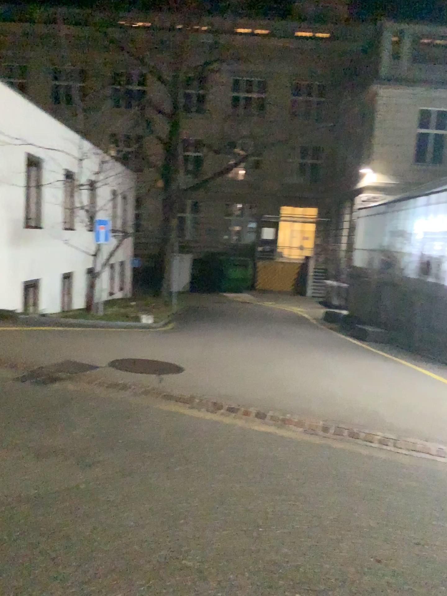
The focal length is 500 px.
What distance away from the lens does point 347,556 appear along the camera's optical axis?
2.77 metres

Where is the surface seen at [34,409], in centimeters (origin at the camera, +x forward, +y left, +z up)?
(442, 167, -106)

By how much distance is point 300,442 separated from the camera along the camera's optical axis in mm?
4371

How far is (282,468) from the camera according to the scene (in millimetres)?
3811

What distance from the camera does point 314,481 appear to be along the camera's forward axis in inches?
143

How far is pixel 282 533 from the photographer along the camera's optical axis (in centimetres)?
292

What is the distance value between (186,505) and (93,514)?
572 millimetres

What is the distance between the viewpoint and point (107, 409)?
4652mm

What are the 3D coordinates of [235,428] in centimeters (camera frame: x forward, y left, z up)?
(456, -12, -126)

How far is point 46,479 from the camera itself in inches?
127

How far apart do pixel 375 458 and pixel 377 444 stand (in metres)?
0.33

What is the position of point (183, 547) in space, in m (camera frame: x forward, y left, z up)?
(2.70, 0.21, -1.39)

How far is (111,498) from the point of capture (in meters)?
3.11

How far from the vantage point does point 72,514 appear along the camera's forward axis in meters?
2.88
